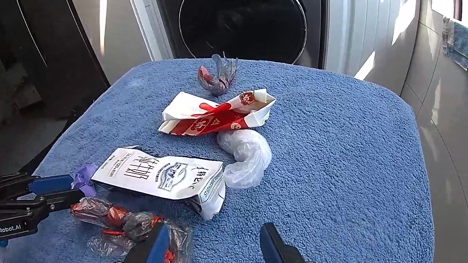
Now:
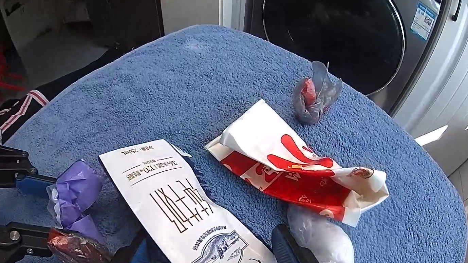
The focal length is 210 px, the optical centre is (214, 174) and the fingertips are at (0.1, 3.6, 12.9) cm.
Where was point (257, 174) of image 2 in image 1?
[192, 130]
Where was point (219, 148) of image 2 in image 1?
[166, 127]
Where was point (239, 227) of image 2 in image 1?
[179, 159]
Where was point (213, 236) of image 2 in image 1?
[164, 170]
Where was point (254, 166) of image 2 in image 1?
[189, 127]
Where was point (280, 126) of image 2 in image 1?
[197, 100]
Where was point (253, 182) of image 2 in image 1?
[190, 133]
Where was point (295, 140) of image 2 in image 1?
[209, 104]
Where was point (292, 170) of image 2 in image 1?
[208, 116]
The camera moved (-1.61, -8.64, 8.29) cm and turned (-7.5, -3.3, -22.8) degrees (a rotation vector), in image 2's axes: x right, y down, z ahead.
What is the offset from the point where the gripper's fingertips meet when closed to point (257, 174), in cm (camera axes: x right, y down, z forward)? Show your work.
Match in image 1: (192, 130)
Lens distortion: small
Without the rotation = (192, 130) rotated by (7.5, 3.3, 22.8) degrees = (228, 98)
Disparity in y = 98 - 174 = -76 px
Pixels from centre = 98 - 174 = -76 px
Depth = (focal length * move down - pixels from centre * move ahead) / disparity = (210 * (-8.64) - (-76) * 8.29) / (-76) = (-1814.4 - (-630.04)) / (-76) = -1184.36 / (-76) = 15.6 cm
Right of the camera = (x - centre x) * depth / focal length = (257 - 214) * 15.6 / 210 = 3.2 cm
Down from the camera = (y - centre y) * depth / focal length = (174 - 174) * 15.6 / 210 = 0.0 cm
Offset = (right, down, depth) - fingertips = (3.2, 0.0, 15.6) - (0.1, 3.6, 12.9) = (3.1, -3.6, 2.7) cm
Between the fingers? no
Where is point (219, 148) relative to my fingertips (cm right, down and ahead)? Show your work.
Match in image 1: (166, 127)
Lens distortion: small
Without the rotation = (166, 127) rotated by (7.5, 3.3, 22.8) degrees = (205, 85)
Disparity in y = 85 - 148 = -63 px
Pixels from centre = 85 - 174 = -89 px
Depth = (focal length * move down - pixels from centre * move ahead) / disparity = (210 * (-8.64) - (-89) * 8.29) / (-63) = (-1814.4 - (-737.81)) / (-63) = -1076.59 / (-63) = 17.1 cm
Right of the camera = (x - centre x) * depth / focal length = (219 - 214) * 17.1 / 210 = 0.4 cm
Down from the camera = (y - centre y) * depth / focal length = (148 - 174) * 17.1 / 210 = -2.1 cm
Offset = (right, down, depth) - fingertips = (0.4, -2.1, 17.1) - (0.1, 3.6, 12.9) = (0.3, -5.7, 4.2) cm
Between the fingers? no
